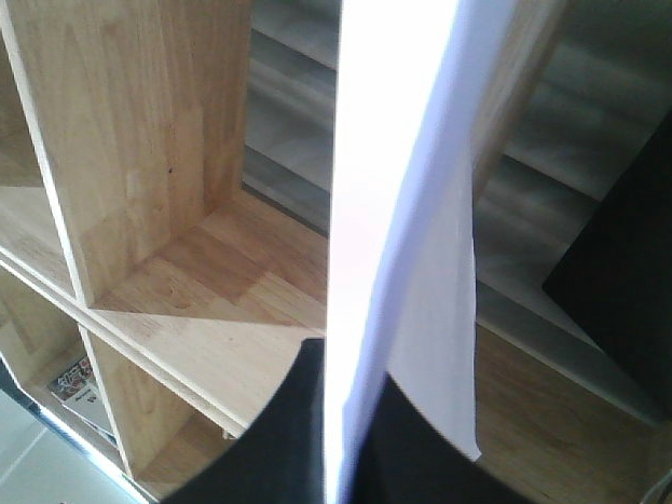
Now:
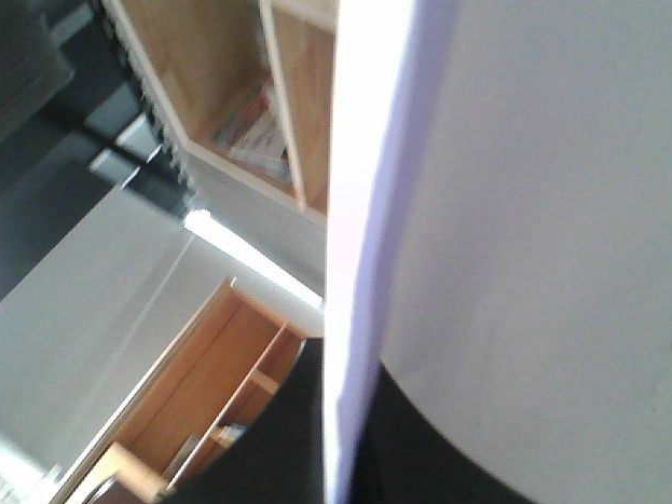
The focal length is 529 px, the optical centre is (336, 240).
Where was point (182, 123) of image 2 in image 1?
[16, 370]
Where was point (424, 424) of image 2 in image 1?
on the gripper
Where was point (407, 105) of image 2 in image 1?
moved
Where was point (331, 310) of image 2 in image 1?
moved
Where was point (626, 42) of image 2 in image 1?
out of view
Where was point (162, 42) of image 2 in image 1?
[1, 301]
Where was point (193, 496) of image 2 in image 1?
on the gripper
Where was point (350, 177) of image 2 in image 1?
moved
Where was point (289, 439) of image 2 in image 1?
on the gripper
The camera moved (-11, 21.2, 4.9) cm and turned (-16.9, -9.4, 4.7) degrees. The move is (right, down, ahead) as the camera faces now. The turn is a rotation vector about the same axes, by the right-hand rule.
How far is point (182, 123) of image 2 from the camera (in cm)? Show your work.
Same point in image 1: (16, 370)
Lens distortion: small
Corrected for the turn = (16, 370) rotated by (16.9, 9.4, -4.7) degrees = (137, 227)
Disparity in y = 227 - 123 = 104 px
Pixels from centre = 227 - 240 = -13 px
Depth = (focal length · move down - pixels from centre · move ahead) / disparity = (529 · 21.2 - (-13) · 4.9) / 104 = (11214.8 - (-63.7)) / 104 = 11278.5 / 104 = 108.4 cm
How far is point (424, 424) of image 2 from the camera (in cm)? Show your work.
Same point in image 1: it moves with the camera, so can't triangulate
Depth by eye ≈ 8.2 cm
